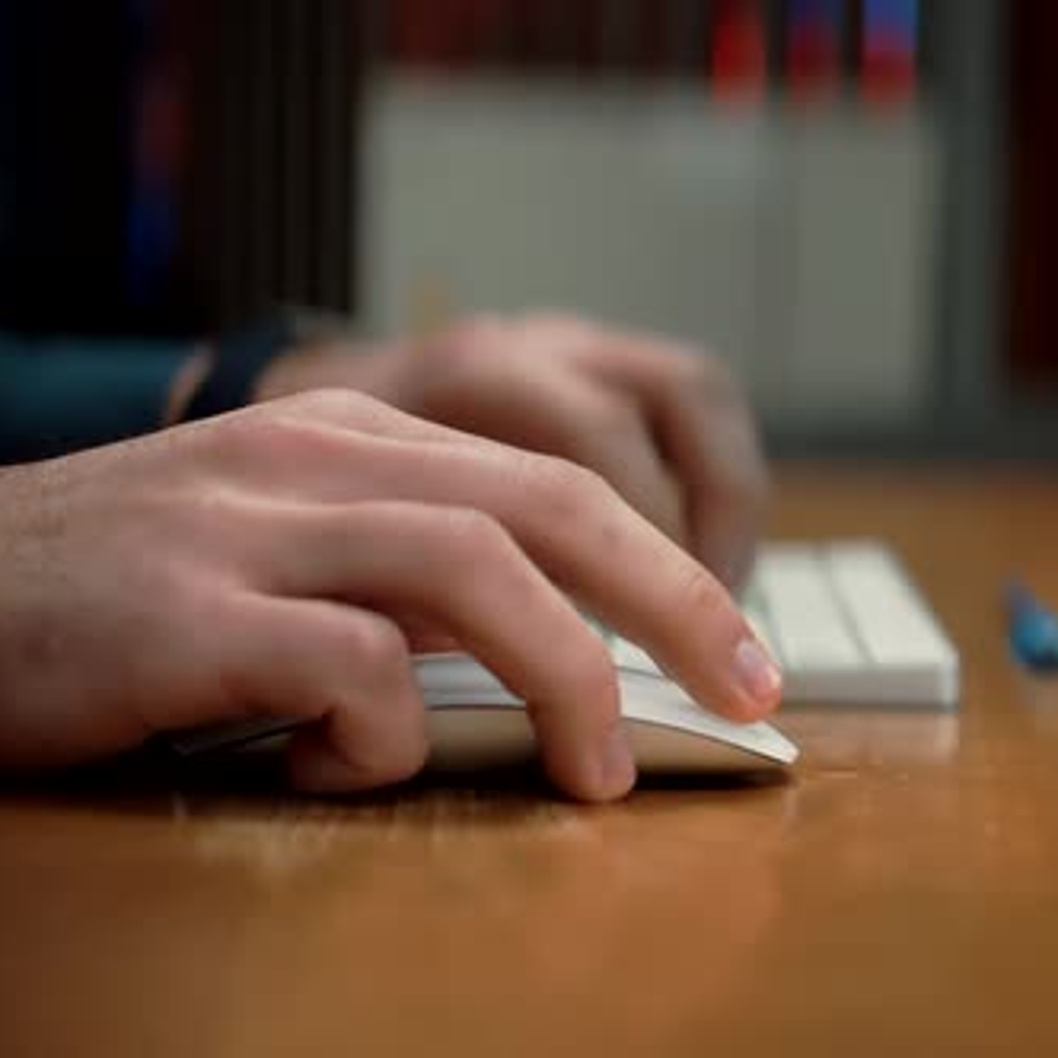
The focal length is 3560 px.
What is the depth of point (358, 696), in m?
0.606
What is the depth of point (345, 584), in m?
0.604
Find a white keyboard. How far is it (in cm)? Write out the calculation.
Location: (842, 629)
Edges: (613, 642), (957, 658)
Span in the image = sqrt((957 - 613)**2 + (658 - 642)**2) = 344 px
Real span ~ 8.0 cm
Distance from the camera = focal length * real span / span in the image = 3560 * 8.0 / 344 = 82.8 cm
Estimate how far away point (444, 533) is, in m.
0.601
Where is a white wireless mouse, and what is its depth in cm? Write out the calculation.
Location: (505, 724)
Edges: (180, 737), (791, 744)
Span in the image = sqrt((791 - 180)**2 + (744 - 737)**2) = 611 px
Real span ~ 11.3 cm
Distance from the camera = focal length * real span / span in the image = 3560 * 11.3 / 611 = 65.8 cm
